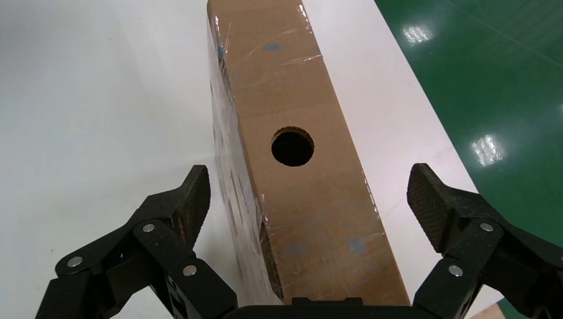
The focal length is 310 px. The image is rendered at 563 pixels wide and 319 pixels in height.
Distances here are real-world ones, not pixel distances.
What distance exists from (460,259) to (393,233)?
317mm

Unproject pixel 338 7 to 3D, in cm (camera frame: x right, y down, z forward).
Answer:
(8.9, -23.6, 48.1)

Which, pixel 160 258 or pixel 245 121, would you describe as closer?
pixel 160 258

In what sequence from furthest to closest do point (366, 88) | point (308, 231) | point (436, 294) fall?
point (366, 88), point (308, 231), point (436, 294)

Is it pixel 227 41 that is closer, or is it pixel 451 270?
pixel 451 270

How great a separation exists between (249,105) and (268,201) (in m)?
0.043

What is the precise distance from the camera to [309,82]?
0.146 metres

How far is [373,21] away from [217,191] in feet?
1.160

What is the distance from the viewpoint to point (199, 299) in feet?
0.240

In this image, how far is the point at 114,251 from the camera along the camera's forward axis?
0.094 m

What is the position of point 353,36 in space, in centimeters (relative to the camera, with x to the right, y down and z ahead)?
(10.9, -18.6, 46.9)

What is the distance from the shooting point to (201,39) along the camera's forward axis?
42.3 centimetres

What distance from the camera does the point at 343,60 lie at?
1.481ft

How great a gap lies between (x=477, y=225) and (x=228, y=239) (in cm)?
28.3

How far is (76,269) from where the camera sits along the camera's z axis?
8.5 cm

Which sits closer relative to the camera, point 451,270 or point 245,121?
point 451,270

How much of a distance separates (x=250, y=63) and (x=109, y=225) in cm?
27.4

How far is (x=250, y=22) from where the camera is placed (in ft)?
0.510

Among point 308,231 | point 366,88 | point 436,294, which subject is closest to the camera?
point 436,294

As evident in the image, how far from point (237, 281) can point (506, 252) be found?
0.279 metres

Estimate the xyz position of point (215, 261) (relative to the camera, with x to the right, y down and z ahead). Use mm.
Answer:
(-71, 109, 336)

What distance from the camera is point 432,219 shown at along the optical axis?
12.5 centimetres

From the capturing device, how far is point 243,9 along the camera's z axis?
0.158 m
